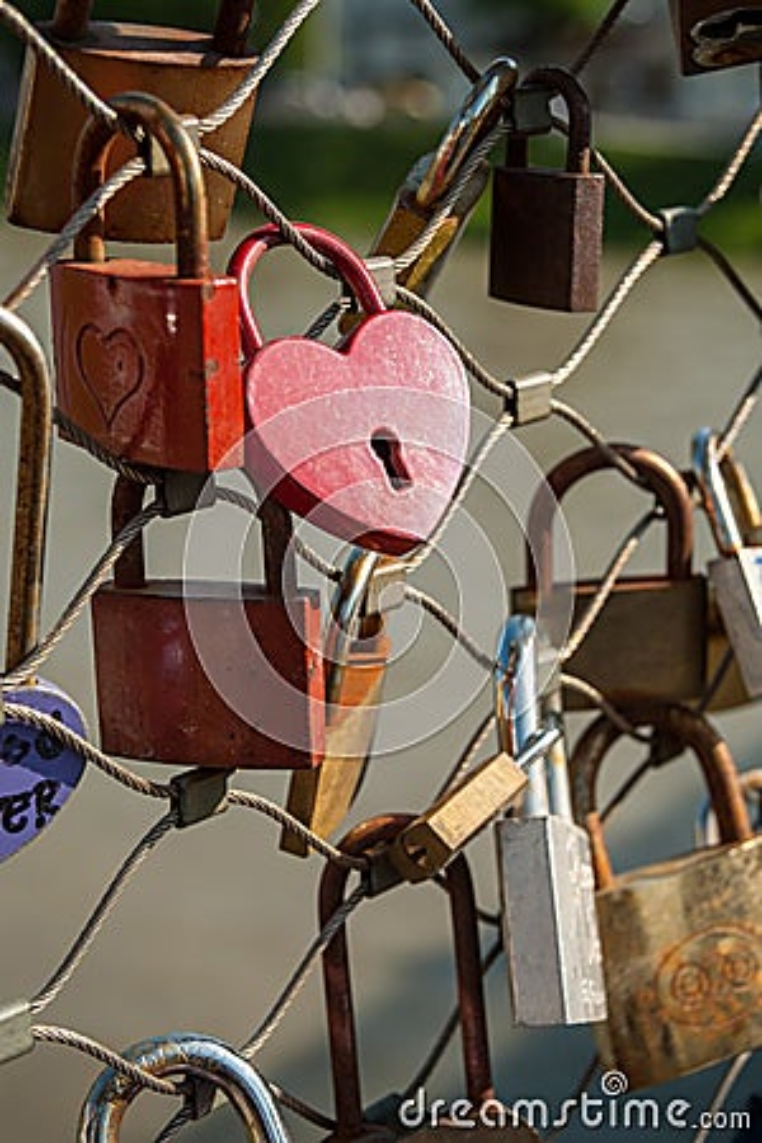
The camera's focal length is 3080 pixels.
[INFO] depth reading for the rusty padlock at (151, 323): 21 in
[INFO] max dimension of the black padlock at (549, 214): 2 in
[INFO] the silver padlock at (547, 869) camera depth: 25 in
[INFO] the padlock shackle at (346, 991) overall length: 3 in
